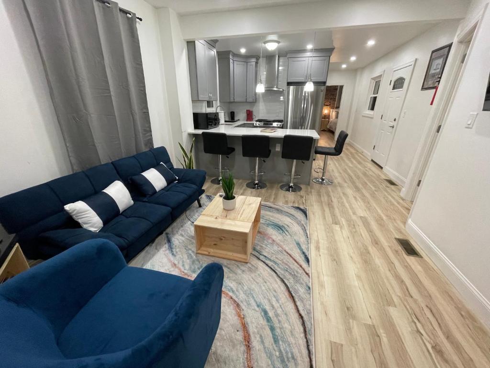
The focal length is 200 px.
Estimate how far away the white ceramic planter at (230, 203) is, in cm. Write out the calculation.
Opposite edges: (224, 195), (224, 209)
Actual size ~ 14.5 cm
Size in the image = 209 - 195 = 14 px
Distance from the camera = focal length * actual size / size in the image = 200 * 14.5 / 14 = 207.1 cm
